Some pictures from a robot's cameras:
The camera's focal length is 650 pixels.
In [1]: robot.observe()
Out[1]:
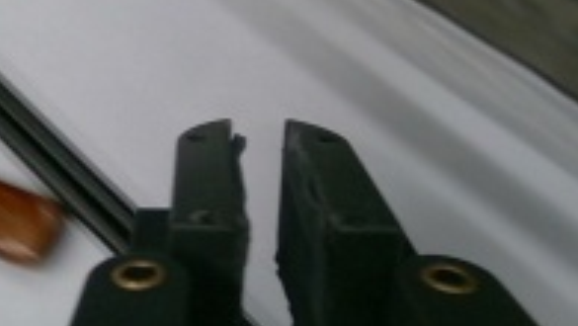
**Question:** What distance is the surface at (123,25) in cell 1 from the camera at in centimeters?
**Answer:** 15.6 cm

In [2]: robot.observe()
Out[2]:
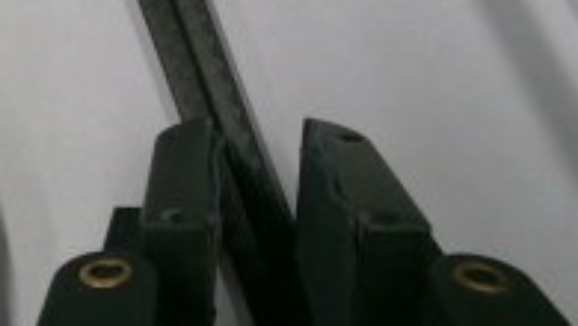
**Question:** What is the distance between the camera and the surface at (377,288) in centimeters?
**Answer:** 7.2 cm

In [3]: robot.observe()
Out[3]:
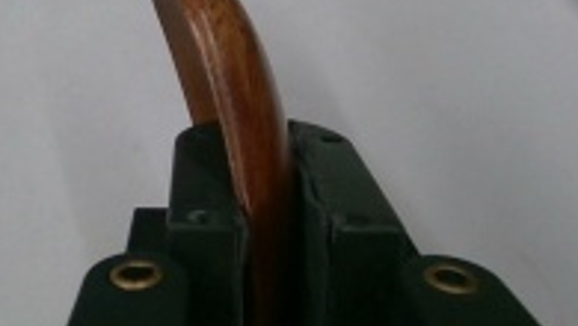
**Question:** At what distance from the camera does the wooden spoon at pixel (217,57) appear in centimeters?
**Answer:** 8.0 cm

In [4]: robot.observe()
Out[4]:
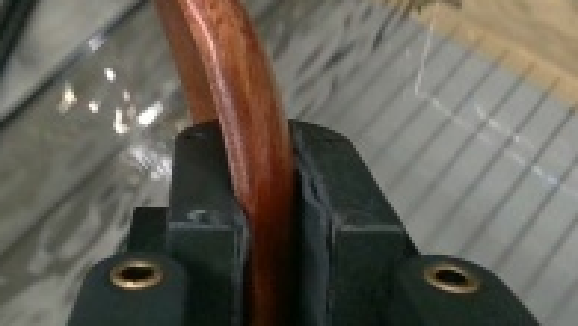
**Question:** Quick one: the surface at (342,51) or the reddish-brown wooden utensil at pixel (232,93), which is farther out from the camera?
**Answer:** the surface at (342,51)

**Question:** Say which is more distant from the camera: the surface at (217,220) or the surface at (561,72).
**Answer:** the surface at (561,72)

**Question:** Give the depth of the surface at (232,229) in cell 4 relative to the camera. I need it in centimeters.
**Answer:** 7.4 cm

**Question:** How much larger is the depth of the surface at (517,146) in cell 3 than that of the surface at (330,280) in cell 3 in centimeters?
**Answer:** 8.6 cm

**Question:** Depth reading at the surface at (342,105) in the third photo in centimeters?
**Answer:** 16.2 cm

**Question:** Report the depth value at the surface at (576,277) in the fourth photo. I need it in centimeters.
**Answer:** 21.2 cm

